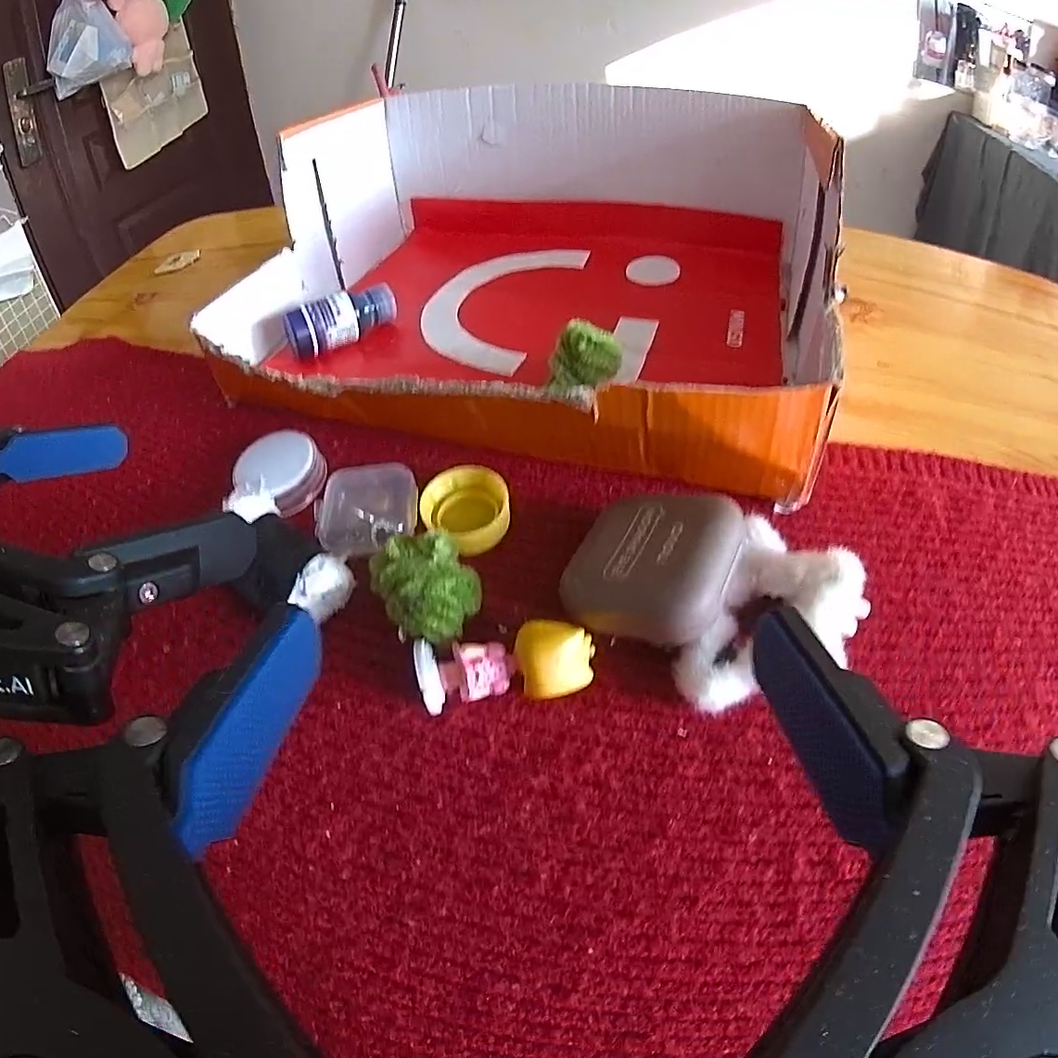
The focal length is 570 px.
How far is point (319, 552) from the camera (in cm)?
17.6
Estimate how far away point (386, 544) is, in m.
0.185
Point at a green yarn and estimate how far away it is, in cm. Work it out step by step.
Location: (421, 579)
Endpoints: (387, 614), (460, 563)
Apparent size = sqrt((460 - 387)**2 + (614 - 563)**2) = 89 px
Physical size ~ 2.7 cm
Distance = focal length * physical size / apparent size = 570 * 2.7 / 89 = 17.3 cm
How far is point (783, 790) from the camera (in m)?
0.125
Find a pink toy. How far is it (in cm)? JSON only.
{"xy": [147, 34], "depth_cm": 82.7}
